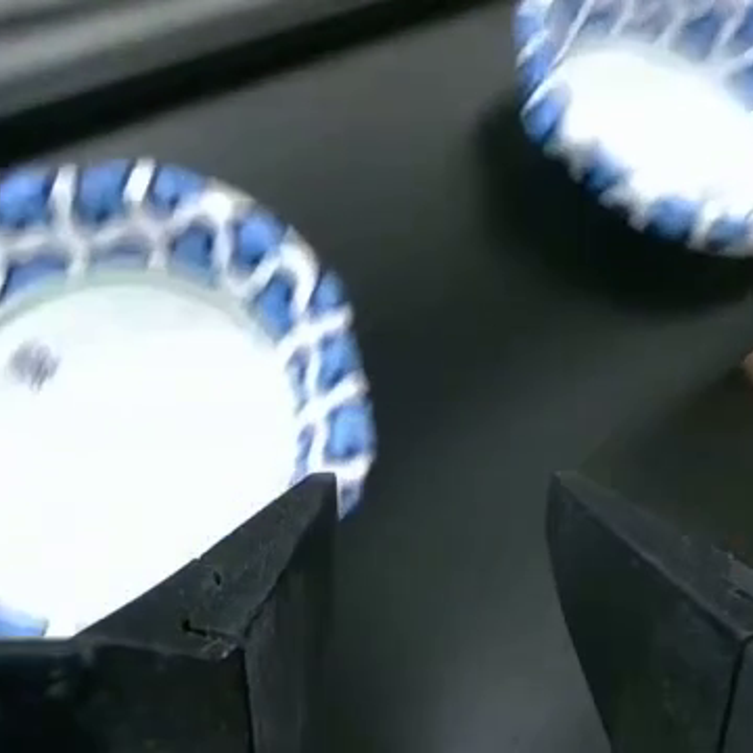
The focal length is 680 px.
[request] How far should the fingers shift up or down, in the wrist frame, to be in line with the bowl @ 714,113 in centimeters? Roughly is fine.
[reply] 7 cm up
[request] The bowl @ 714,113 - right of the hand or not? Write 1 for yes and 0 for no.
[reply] 1
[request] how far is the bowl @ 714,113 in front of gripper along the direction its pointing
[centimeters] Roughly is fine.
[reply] 30 cm
